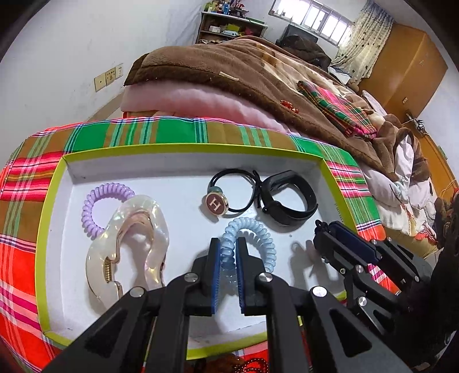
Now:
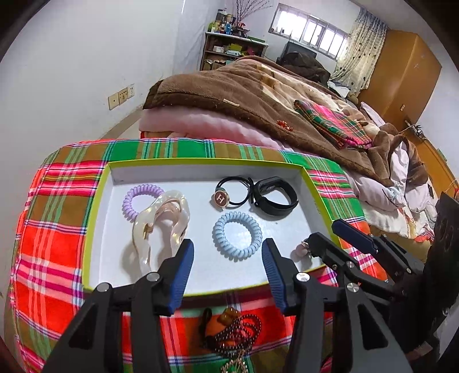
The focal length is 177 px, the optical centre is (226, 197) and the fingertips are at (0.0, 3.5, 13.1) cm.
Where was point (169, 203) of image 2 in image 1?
[137, 215]
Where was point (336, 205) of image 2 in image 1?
[354, 206]
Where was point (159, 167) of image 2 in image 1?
[132, 158]
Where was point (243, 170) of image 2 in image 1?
[245, 160]
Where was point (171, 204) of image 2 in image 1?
[140, 217]
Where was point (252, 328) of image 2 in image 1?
[256, 371]
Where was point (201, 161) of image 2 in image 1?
[189, 147]
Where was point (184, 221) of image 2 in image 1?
[162, 245]
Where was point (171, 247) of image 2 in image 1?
[147, 283]
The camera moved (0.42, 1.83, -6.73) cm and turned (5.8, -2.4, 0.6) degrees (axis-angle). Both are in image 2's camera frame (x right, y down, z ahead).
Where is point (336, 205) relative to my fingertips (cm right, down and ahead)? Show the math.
Match in image 1: (354, 206)
Lens distortion: too large to triangulate
Depth by eye ≈ 26.8 cm
Right of the camera ≈ 19.4 cm
Down from the camera ≈ 1.4 cm
From the fingertips = (right, down, depth) - fingertips = (19.4, 1.4, 26.8) - (0.0, 3.5, 13.1) = (19.4, -2.1, 13.7) cm
Is that point where the fingertips would close? no
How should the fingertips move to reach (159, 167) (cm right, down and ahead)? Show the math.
Match in image 1: (132, 158)
Lens distortion: too large to triangulate
Depth by eye ≈ 20.8 cm
Right of the camera ≈ -8.4 cm
Down from the camera ≈ -3.8 cm
From the fingertips = (right, down, depth) - fingertips = (-8.4, -3.8, 20.8) - (0.0, 3.5, 13.1) = (-8.4, -7.3, 7.7) cm
Is that point where the fingertips would close? no
